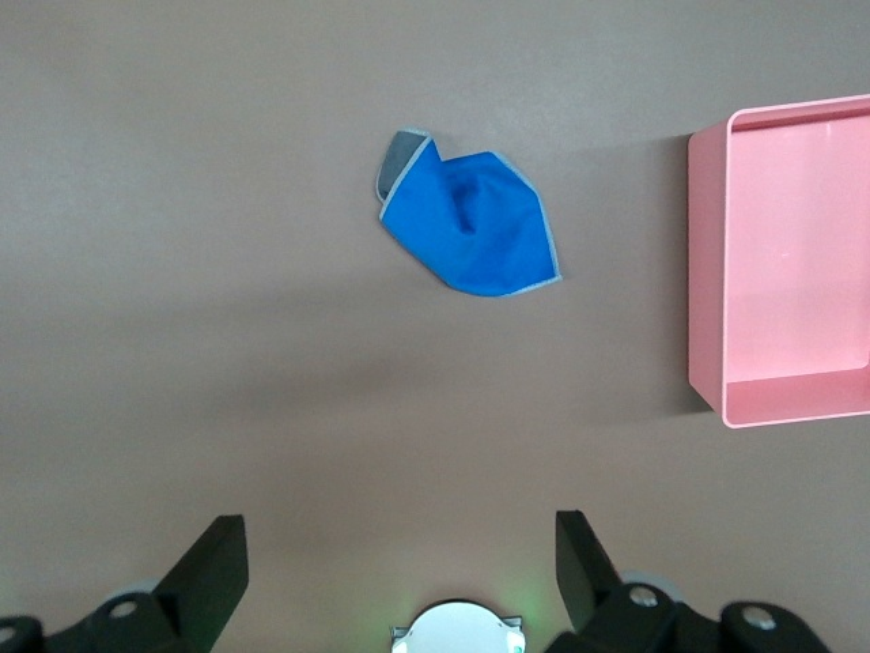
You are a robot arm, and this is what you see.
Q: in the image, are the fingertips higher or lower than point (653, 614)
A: higher
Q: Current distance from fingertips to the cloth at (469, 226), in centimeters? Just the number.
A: 43.1
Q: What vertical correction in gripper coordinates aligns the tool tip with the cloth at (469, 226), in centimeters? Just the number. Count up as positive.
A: 12.1
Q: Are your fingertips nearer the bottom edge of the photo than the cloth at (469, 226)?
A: yes
